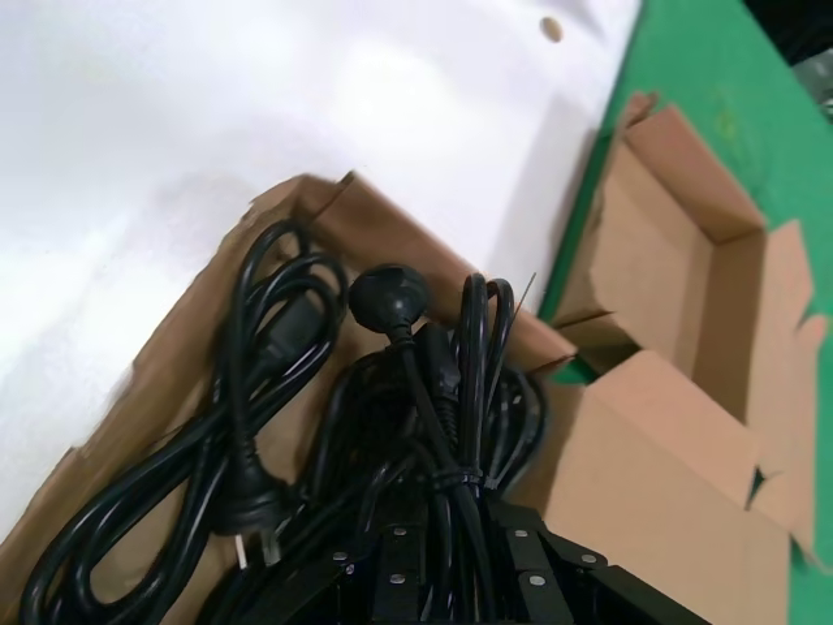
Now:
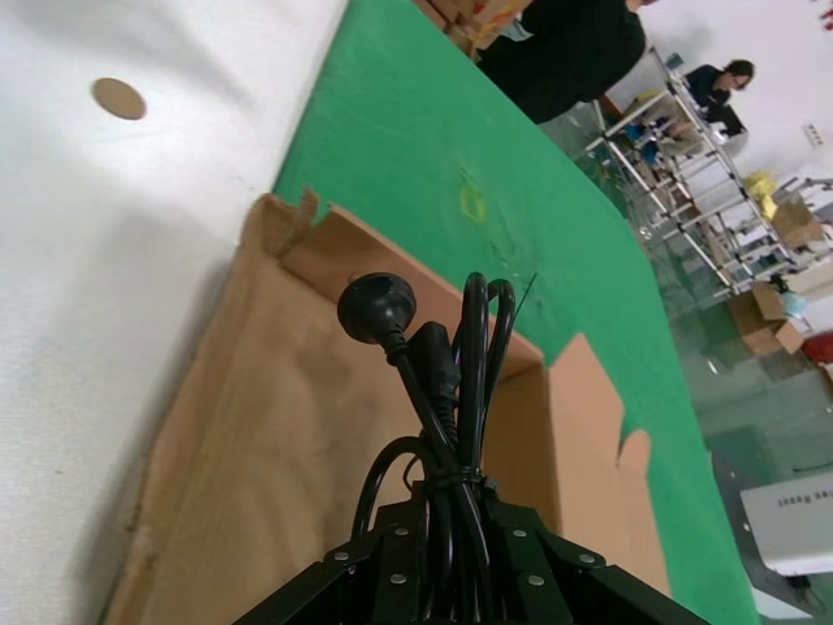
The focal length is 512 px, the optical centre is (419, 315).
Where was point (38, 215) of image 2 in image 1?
[529, 88]
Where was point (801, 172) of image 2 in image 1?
out of view
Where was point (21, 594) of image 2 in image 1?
[535, 241]
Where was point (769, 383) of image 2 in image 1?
out of view
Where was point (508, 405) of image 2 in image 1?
[732, 254]
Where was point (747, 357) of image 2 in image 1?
out of view
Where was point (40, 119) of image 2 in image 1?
[527, 39]
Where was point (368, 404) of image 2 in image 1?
[654, 225]
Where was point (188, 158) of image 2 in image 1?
[578, 67]
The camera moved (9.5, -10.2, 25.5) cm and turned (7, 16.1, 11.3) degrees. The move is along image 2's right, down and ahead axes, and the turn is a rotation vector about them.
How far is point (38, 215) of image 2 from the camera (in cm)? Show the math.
Same point in image 1: (529, 88)
Lens distortion: small
Without the rotation = (529, 88) rotated by (-7, -16.1, -11.3) degrees = (345, 159)
Disparity in x = 345 − 38 = 307 px
Pixels from centre = 345 − 419 = -74 px
Depth = (focal length × move right − pixels from centre × move ahead) ÷ disparity = (512 × 9.5 − (-74) × 25.5) ÷ 307 = (4864 − (-1887)) ÷ 307 = 6751 ÷ 307 = 22.0 cm
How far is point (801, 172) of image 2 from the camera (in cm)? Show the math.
Same point in image 1: out of view, so can't triangulate
Depth ≈ 484.0 cm
